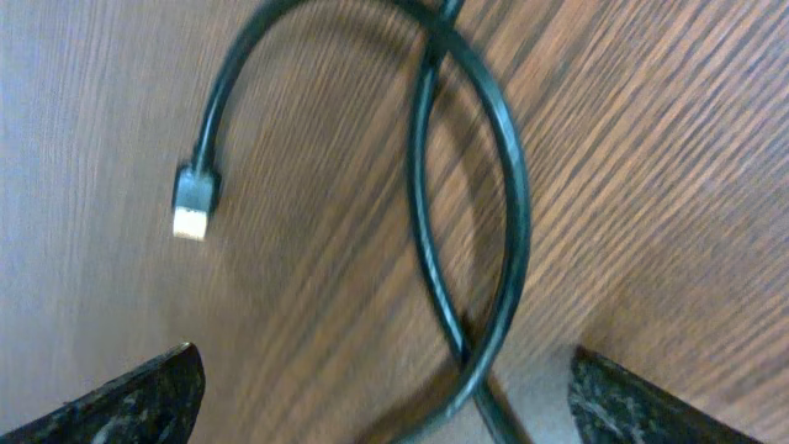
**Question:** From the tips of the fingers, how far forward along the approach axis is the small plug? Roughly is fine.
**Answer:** Measured along the approach axis, the fingertips are short of the small plug by 0.07m.

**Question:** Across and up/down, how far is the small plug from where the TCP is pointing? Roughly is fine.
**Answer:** You point straight at the small plug after moving 0.08m to the left and 0.02m up.

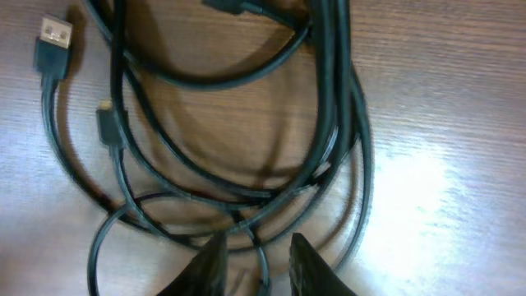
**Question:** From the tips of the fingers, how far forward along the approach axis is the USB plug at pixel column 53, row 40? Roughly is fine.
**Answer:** Measured along the approach axis, the fingertips are short of the USB plug at pixel column 53, row 40 by 0.08m.

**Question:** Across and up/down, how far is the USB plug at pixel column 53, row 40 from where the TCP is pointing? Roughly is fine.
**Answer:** You point straight at the USB plug at pixel column 53, row 40 after moving 0.11m to the left and 0.06m up.

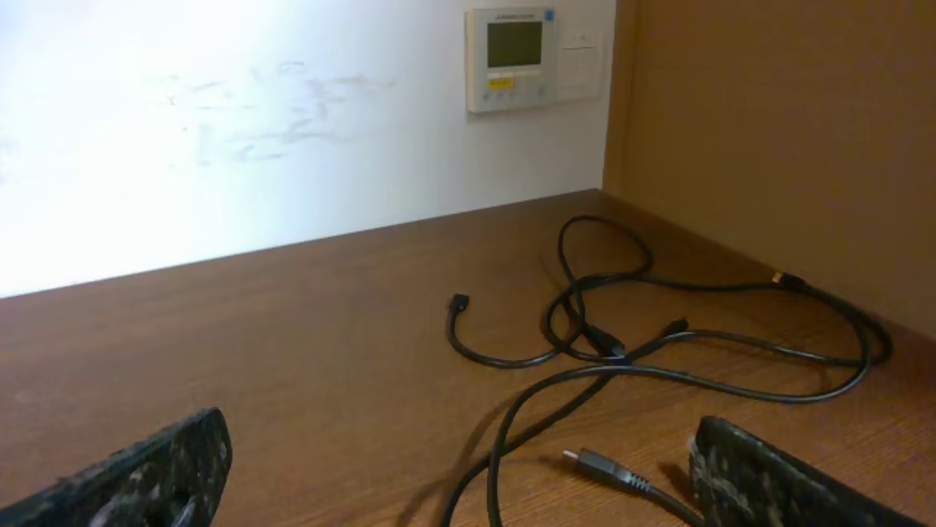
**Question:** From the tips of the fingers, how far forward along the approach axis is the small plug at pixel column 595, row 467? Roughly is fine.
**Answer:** Measured along the approach axis, the fingertips are short of the small plug at pixel column 595, row 467 by 0.14m.

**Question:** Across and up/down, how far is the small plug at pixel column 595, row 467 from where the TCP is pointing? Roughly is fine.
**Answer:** You point straight at the small plug at pixel column 595, row 467 after moving 0.08m to the right and 0.17m down.

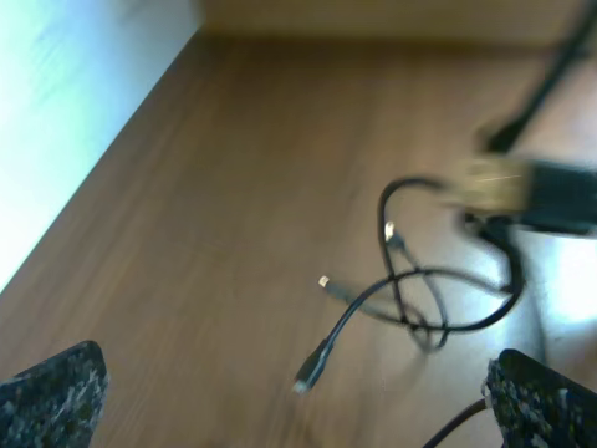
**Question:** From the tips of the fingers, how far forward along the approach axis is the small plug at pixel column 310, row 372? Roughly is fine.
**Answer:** Measured along the approach axis, the fingertips are short of the small plug at pixel column 310, row 372 by 0.23m.

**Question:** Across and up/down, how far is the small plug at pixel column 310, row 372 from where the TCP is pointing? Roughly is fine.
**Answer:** You point straight at the small plug at pixel column 310, row 372 after moving 0.00m to the right and 0.25m down.

